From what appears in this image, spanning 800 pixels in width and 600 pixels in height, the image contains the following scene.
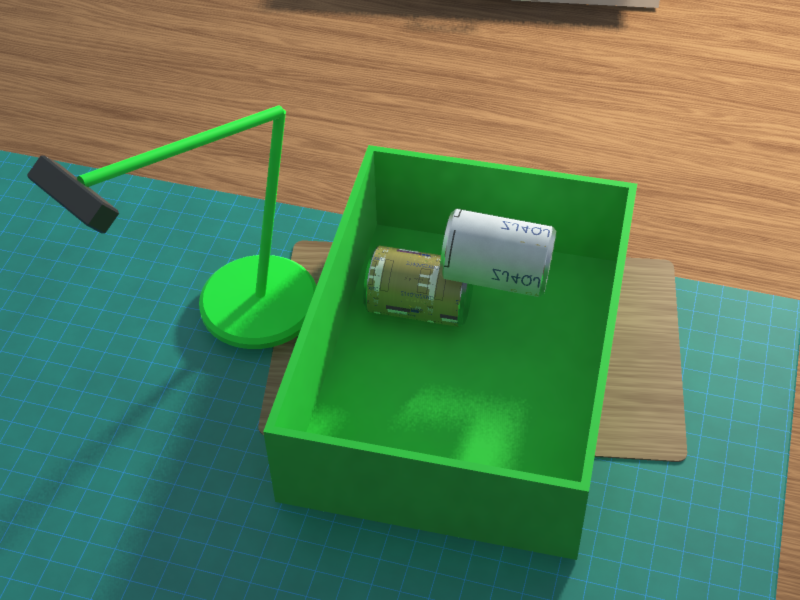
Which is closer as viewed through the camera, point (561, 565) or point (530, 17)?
point (561, 565)

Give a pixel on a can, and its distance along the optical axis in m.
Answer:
[497,252], 1.286 m

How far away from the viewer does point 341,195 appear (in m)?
2.789

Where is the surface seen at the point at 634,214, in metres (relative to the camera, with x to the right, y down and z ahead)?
(0.504, -0.184, 2.735)

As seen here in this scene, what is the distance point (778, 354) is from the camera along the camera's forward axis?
1373mm

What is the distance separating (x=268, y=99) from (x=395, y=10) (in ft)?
1.490

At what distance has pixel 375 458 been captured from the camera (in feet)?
3.803

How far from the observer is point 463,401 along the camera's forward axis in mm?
1333

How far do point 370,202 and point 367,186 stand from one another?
3.5 centimetres

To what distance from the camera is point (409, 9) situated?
10.593 ft

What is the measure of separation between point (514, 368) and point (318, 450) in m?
0.281

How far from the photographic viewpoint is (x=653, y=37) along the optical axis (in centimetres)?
313.6

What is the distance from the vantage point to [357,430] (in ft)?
4.300

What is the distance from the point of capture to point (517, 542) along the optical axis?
1212mm

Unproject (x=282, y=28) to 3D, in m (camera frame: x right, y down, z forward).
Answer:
(-0.294, -0.680, 3.186)

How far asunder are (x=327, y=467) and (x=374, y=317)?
263 mm

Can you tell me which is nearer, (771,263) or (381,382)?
(381,382)

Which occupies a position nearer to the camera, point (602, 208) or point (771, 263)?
point (602, 208)
